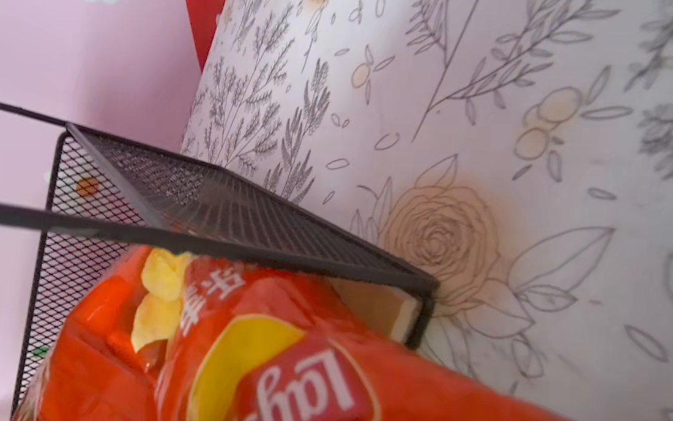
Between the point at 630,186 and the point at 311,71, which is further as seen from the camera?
the point at 311,71

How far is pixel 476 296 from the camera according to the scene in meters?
0.135

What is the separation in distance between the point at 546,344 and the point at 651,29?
74 mm

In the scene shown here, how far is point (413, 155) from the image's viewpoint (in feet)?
0.522

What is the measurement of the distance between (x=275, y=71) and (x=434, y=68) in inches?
3.89

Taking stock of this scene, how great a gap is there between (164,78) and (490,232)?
278mm

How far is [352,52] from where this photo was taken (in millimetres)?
191

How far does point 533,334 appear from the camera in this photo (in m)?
0.124

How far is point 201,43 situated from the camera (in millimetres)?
326

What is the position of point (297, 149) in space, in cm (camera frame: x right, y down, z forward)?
(-2.1, -2.7, 20.6)

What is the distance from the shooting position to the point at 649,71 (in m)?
0.122

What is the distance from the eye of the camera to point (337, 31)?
201 mm

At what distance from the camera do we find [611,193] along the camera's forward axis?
0.121 metres

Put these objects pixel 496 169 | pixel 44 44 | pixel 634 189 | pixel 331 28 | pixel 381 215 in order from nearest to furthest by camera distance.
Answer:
pixel 634 189, pixel 496 169, pixel 381 215, pixel 331 28, pixel 44 44

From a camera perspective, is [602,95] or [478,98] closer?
[602,95]

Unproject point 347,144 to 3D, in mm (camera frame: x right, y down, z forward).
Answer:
(2, -25, 182)

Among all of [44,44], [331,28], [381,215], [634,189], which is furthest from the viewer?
[44,44]

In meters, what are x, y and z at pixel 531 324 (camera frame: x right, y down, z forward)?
(0.050, 0.029, 0.125)

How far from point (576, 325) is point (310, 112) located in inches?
5.18

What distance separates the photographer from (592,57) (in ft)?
0.427

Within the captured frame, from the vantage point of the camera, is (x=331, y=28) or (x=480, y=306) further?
(x=331, y=28)

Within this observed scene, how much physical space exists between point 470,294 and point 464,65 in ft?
0.230

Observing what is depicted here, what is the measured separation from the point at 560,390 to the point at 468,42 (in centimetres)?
10.1
